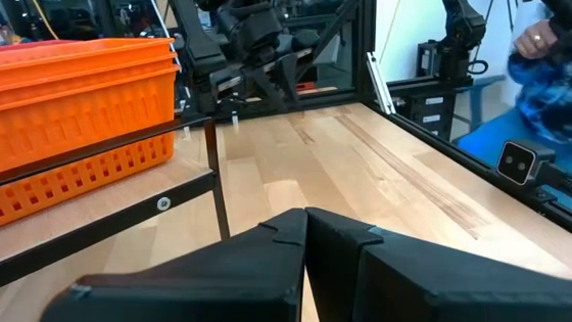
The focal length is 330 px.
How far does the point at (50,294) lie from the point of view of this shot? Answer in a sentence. Judging by eye, the point at (50,294) is 31.3 centimeters from the camera.
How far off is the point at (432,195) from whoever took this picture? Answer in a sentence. Looking through the camera, the point at (432,195) is about 42.9 centimeters away.
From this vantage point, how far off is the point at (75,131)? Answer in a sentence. The point at (75,131) lies at roughly 16.4 centimeters from the camera.
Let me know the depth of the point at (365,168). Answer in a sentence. The point at (365,168) appears at a camera distance of 50.9 centimeters.
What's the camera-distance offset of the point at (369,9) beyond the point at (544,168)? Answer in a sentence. With the point at (544,168) set to zero depth, the point at (369,9) sits at 31.5 centimeters.
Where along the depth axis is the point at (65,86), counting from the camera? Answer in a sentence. From the viewpoint of this photo, the point at (65,86) is 15.5 centimeters away.
